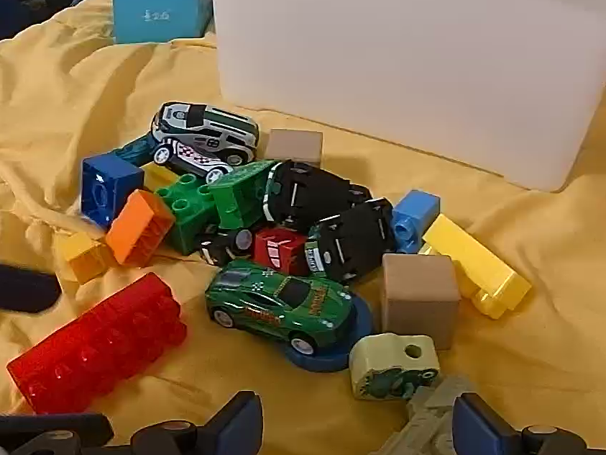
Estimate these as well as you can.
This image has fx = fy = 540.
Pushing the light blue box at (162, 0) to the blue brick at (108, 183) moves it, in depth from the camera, closer
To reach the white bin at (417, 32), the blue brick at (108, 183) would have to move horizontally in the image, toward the right.
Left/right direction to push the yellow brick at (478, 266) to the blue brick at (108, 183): left.
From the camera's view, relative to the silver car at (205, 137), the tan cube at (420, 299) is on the right.
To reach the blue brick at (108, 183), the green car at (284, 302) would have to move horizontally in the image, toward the left.
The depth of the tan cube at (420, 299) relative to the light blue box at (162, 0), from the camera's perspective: closer.
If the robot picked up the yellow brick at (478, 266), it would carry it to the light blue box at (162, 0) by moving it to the left in the frame.
